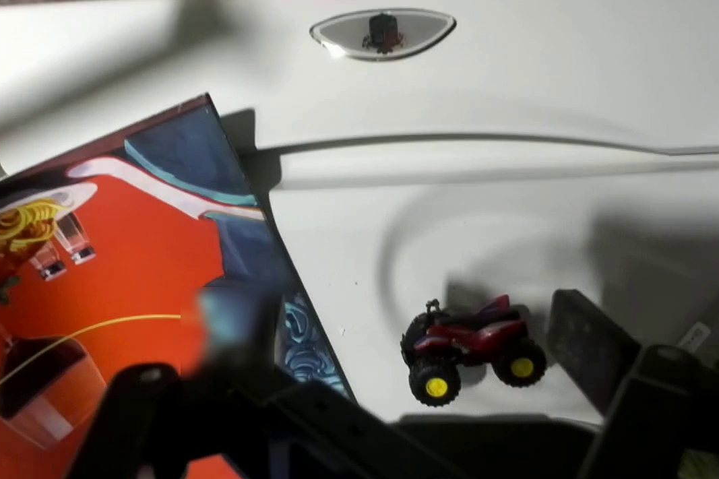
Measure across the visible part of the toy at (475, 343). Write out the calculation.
True size: about 8.4 cm
Endpoints: (404, 360), (527, 332)
Apparent size = sqrt((527 - 404)^2 + (360 - 332)^2) = 126 px
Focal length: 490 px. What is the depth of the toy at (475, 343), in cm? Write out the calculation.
Distance from the camera = focal length * true size / apparent size = 490 * 8.4 / 126 = 32.7 cm
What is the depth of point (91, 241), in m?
0.317
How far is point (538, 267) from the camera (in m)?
0.327
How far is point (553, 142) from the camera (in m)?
0.327
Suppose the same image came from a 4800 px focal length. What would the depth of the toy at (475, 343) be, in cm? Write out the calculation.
Distance from the camera = focal length * true size / apparent size = 4800 * 8.4 / 126 = 320.0 cm
